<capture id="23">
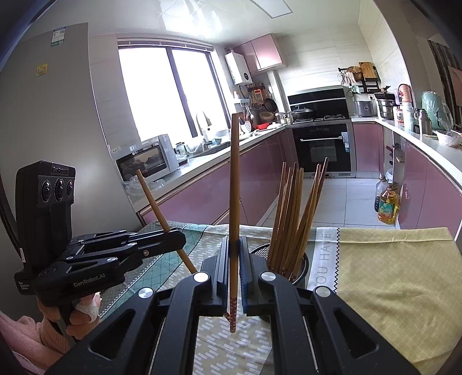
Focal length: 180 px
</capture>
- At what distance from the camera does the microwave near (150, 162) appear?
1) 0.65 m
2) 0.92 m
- 2) 0.92 m
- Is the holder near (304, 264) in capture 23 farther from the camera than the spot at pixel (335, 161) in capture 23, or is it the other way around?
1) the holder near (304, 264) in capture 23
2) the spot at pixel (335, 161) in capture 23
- 2) the spot at pixel (335, 161) in capture 23
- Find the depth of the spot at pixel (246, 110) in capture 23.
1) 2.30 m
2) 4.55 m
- 1) 2.30 m
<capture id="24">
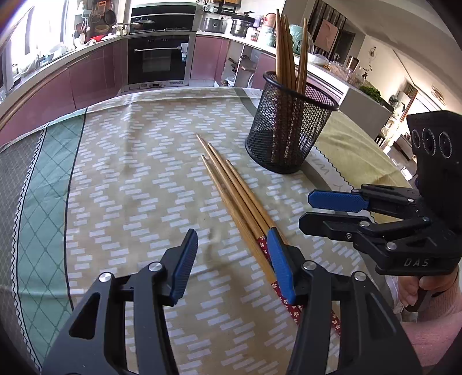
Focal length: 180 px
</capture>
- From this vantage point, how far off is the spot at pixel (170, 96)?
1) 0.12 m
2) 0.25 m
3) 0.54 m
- 2) 0.25 m
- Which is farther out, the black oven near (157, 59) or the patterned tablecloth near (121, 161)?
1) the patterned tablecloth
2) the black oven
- 2) the black oven
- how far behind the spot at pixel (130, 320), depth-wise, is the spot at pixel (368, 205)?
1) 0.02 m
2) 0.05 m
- 2) 0.05 m
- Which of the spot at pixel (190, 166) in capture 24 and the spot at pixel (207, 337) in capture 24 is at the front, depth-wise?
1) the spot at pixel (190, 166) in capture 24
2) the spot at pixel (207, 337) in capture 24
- 2) the spot at pixel (207, 337) in capture 24
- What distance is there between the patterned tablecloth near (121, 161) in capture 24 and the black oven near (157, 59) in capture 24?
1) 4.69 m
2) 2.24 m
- 2) 2.24 m
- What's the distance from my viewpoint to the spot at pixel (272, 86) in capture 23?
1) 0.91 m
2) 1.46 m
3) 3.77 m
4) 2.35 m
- 4) 2.35 m
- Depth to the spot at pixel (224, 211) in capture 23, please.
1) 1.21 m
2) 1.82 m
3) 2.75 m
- 1) 1.21 m
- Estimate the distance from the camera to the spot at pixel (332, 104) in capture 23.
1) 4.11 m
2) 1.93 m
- 2) 1.93 m
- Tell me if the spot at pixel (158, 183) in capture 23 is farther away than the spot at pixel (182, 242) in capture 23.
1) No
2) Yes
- 2) Yes
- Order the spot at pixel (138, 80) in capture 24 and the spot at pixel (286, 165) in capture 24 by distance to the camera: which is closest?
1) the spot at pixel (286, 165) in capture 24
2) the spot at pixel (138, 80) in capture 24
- 1) the spot at pixel (286, 165) in capture 24
